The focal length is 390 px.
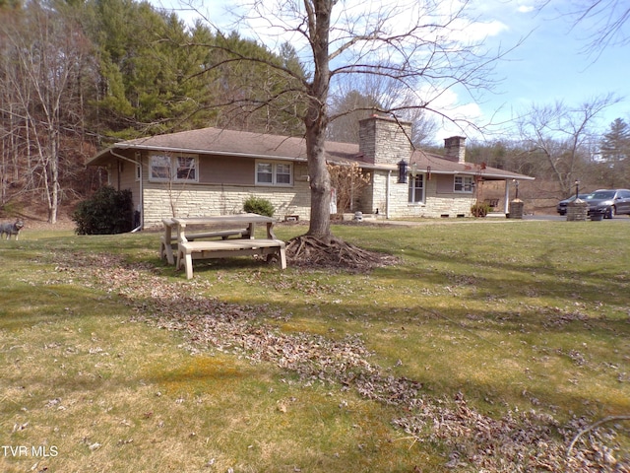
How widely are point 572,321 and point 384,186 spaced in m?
15.2

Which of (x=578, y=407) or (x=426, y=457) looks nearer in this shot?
(x=426, y=457)

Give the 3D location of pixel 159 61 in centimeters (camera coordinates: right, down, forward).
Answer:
(-299, -337, 762)

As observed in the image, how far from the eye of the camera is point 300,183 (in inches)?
681

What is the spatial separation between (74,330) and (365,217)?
51.2 ft

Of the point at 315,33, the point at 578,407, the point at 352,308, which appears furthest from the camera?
the point at 315,33

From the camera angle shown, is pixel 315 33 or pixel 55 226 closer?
pixel 315 33

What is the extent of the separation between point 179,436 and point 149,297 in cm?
273

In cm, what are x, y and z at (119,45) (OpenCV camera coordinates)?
(-1249, -1218, 2522)

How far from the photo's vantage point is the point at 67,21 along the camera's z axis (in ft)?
77.3

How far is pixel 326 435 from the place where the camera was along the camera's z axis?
2.35m

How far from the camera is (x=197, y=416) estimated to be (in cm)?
244

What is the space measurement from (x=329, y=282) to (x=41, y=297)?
346 centimetres

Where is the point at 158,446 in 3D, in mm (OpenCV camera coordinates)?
(-853, 1149, 2156)

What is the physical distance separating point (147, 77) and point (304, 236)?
2098 cm

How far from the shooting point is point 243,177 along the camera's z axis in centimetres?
1599

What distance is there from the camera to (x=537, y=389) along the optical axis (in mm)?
2945

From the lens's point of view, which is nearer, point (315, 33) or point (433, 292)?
point (433, 292)

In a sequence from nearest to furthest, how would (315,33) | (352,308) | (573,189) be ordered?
(352,308)
(315,33)
(573,189)

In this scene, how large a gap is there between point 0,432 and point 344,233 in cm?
949

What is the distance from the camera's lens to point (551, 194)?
39000 millimetres

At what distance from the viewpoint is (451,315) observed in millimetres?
4422

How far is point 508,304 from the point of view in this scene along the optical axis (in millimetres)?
4840
